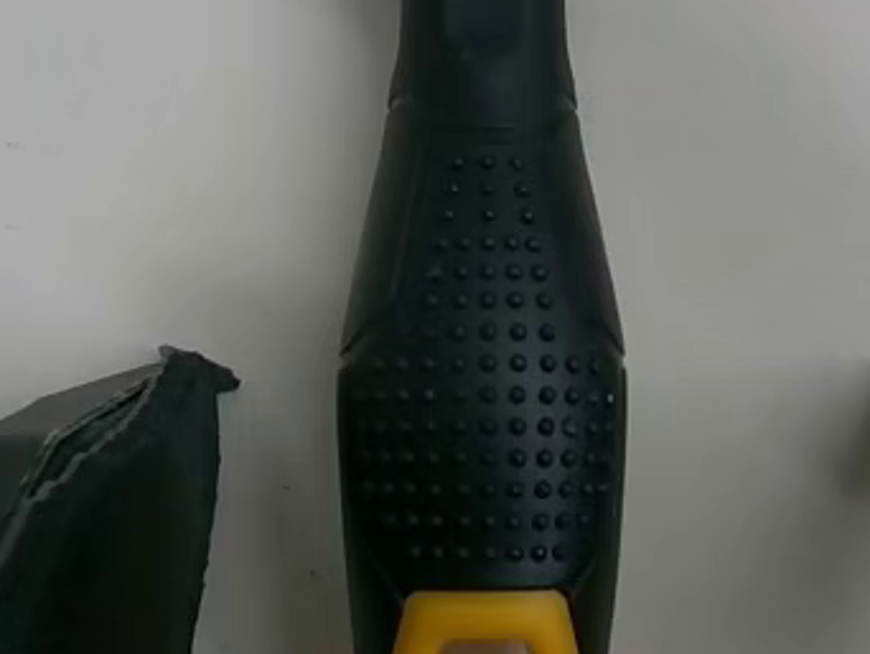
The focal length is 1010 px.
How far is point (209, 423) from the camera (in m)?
0.09
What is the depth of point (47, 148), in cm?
10.1
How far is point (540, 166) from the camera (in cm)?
8.6
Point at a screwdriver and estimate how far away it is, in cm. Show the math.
Position in the image: (484, 327)
Opposite edges: (352, 287), (611, 287)
Span in pixels = 611 - 352 = 259 px
Real span ≈ 2.2 cm
Depth = focal length * real span / span in pixels = 1010 * 2.2 / 259 = 8.6 cm
